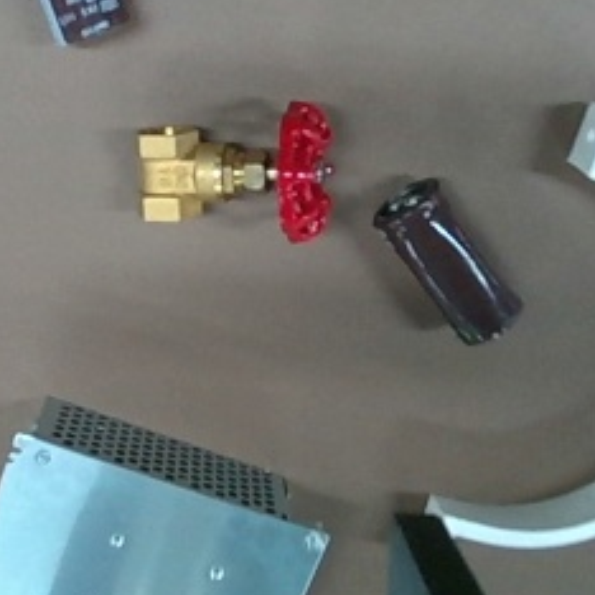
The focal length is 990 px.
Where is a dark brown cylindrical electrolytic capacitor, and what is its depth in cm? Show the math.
Position in the image: (415, 219)
Opposite edges: (400, 194), (504, 332)
Size in pixels = sqrt((504 - 400)**2 + (332 - 194)**2) = 173 px
Real size ~ 6.6 cm
Distance = focal length * real size / size in pixels = 990 * 6.6 / 173 = 37.8 cm
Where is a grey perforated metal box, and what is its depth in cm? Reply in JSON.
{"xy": [143, 565], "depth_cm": 39.1}
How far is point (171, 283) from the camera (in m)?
0.41
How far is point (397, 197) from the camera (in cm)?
38.7
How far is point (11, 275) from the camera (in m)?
0.41
